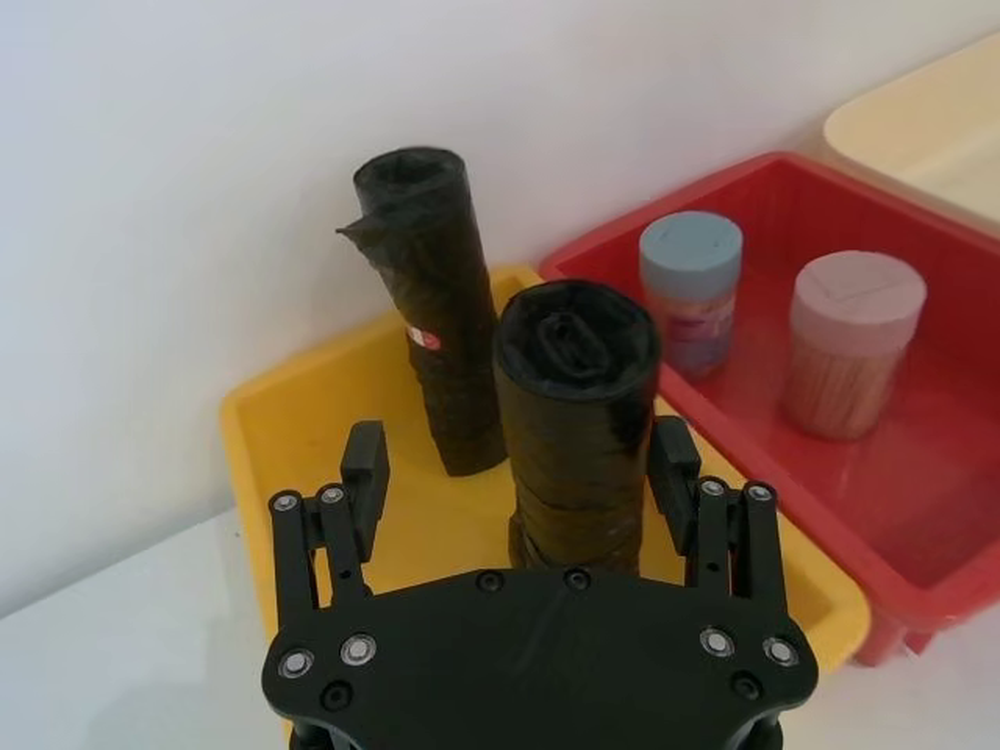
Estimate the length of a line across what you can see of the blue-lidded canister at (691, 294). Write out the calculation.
Real size ≈ 4.4 cm
Edge pixels: (646, 294), (735, 294)
Apparent size = 735 - 646 = 89 px
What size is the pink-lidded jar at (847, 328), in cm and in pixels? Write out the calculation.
Real size ≈ 9.0 cm
Edge pixels: (815, 433), (872, 252)
Apparent size = √((872 - 815)² + (433 - 252)²) = 190 px
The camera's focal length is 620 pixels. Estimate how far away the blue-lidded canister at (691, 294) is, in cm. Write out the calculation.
Distance from the camera = focal length × real size / apparent size = 620 × 4.4 / 89 = 30.7 cm
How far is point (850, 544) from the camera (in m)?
0.20
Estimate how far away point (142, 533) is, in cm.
34.0
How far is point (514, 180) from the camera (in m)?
0.32
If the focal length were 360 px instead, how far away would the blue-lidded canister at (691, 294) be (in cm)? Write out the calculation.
Distance from the camera = focal length × real size / apparent size = 360 × 4.4 / 89 = 17.8 cm
